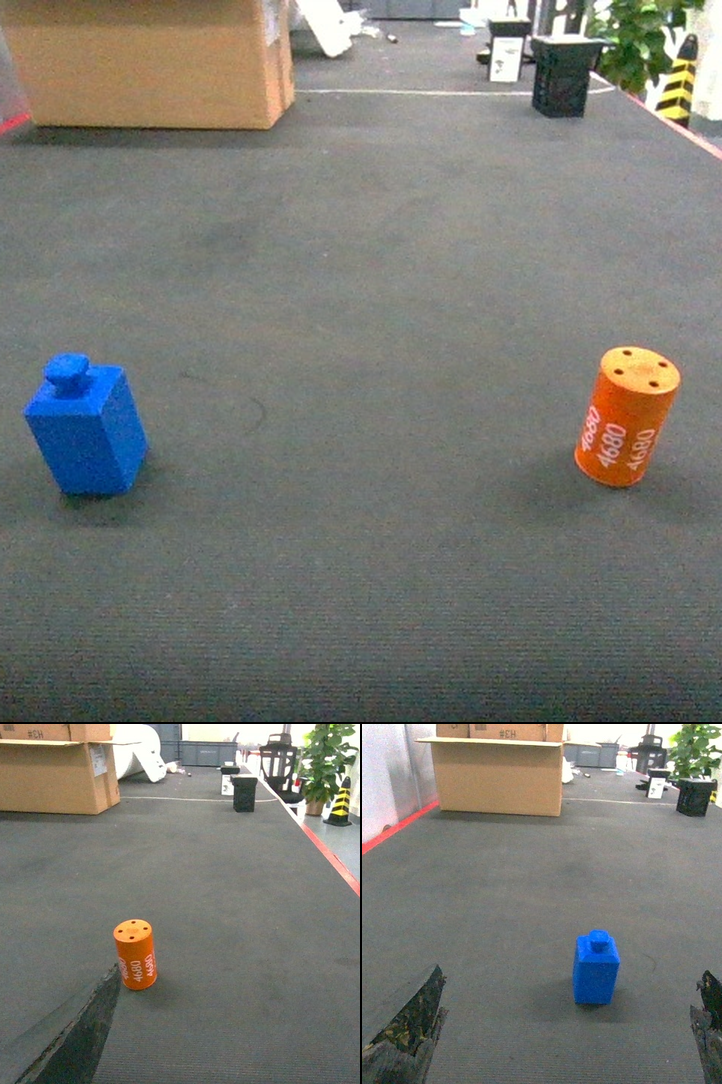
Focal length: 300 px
Depth estimate for the orange cap at [134, 954], please. Measure in millimeters. Answer in JSON. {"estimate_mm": 356}
Would you say the surface at [214, 948] sits under 900 mm away from the camera? Answer in JSON. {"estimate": true}
What's the distance between the orange cap at [134, 954] and the surface at [156, 759]? Measure in millimeters. Answer in JSON. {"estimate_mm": 1866}
Checking: how far is the surface at [156, 759] from my camera right now? Measure in millimeters. Answer in JSON. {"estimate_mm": 1945}
what is distance between the surface at [277, 837] and the surface at [291, 1049]
Measure in millimeters. Answer in JSON. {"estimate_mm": 761}
What is the range offset of the surface at [104, 887] behind the surface at [291, 1049]? Measure in millimeters. Answer in JSON. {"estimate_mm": 343}
Report the depth value at the surface at [277, 837]. Measure in millimeters. Answer in JSON. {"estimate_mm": 944}
